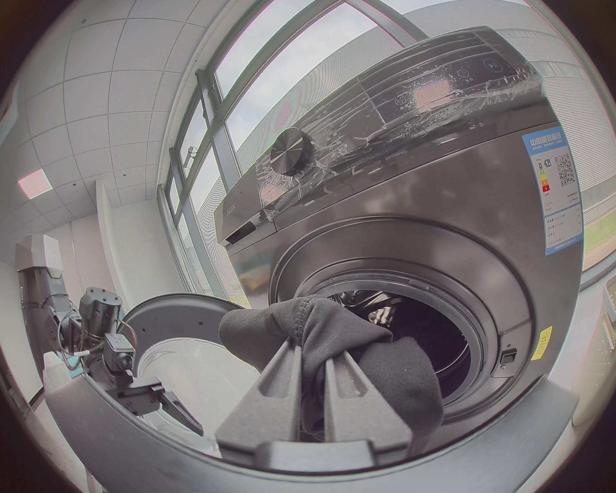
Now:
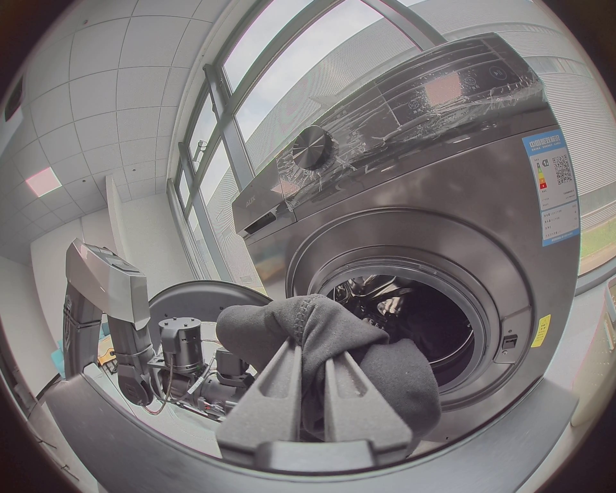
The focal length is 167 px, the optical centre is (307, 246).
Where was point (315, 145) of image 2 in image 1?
[293, 149]
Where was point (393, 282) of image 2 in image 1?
[383, 292]
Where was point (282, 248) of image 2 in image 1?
[265, 259]
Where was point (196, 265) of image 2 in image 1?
[186, 274]
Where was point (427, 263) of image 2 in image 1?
[418, 276]
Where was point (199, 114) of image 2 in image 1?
[190, 120]
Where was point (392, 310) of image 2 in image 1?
[383, 320]
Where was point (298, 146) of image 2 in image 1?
[276, 150]
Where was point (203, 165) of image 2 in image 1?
[193, 172]
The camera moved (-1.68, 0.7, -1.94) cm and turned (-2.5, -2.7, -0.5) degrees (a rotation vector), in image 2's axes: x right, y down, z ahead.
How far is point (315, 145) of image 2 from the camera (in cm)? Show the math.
Match in image 1: (293, 149)
Lens distortion: too large to triangulate
Depth by eye ≈ 19.8 cm
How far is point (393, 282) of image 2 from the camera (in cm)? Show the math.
Match in image 1: (383, 292)
Lens distortion: too large to triangulate
Depth by eye ≈ 48.9 cm
